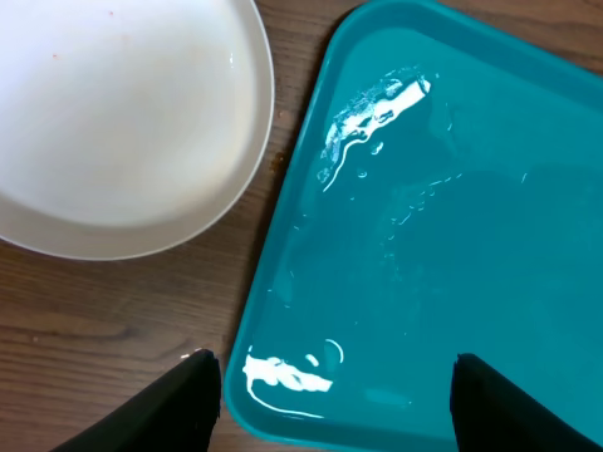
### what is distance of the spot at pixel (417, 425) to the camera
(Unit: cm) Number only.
31.7

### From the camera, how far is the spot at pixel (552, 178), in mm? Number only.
275

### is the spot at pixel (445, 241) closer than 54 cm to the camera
Yep.

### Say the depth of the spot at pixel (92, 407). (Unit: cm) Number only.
28.5

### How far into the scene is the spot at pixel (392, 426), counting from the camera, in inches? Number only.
12.4

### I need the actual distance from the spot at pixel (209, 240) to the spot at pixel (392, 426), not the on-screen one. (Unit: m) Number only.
0.203

